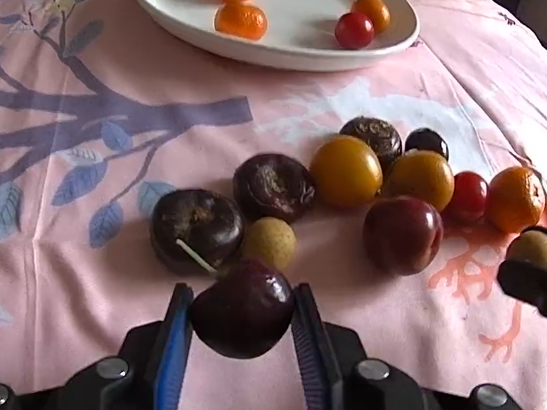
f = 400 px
Does `assert z(the small orange fruit @ (372, 12)) <= z(the tangerine @ (516, 199))` pass, with z the distance along the camera's optical axis?

No.

Hit the red plum @ (402, 233) from its left side, as seen in the image: would it move toward the picture's middle?

No.

If someone denied that the small orange fruit @ (372, 12) is nearer the camera than the red plum @ (402, 233), would they be right or wrong?

Right.

With only the camera's flash as light, would the dark purple plum @ (242, 316) receive less flash light than the tangerine @ (516, 199)?

No.

After a pan to centre the red plum @ (402, 233) that goes twice as far as needed, on which side of centre does the red plum @ (402, 233) end up, left or right?

Left.

Would a robot be mistaken if it reported that the small orange fruit @ (372, 12) appears right of the tangerine @ (516, 199) in the camera image?

Yes.

